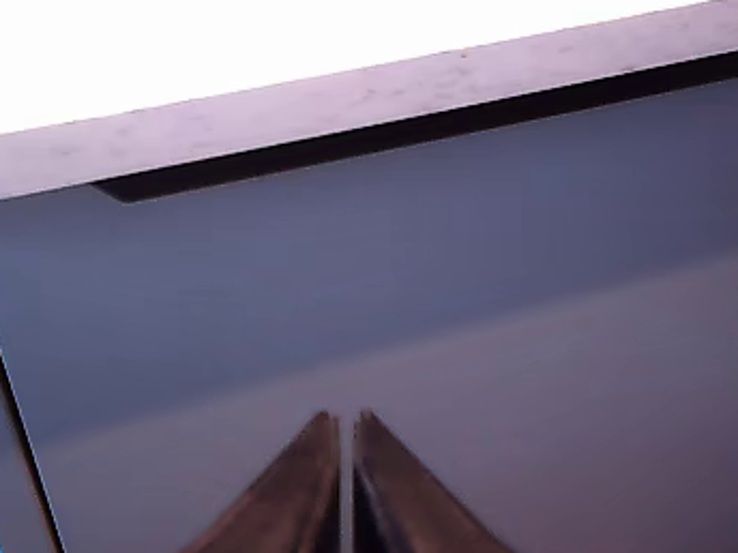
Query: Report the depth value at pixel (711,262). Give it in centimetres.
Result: 37.0 cm
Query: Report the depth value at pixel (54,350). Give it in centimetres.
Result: 28.4 cm
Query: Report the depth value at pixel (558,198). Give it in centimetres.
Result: 31.4 cm
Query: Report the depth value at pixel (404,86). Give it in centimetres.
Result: 25.5 cm
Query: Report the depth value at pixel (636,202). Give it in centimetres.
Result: 32.9 cm
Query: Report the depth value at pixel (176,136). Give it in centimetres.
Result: 23.9 cm
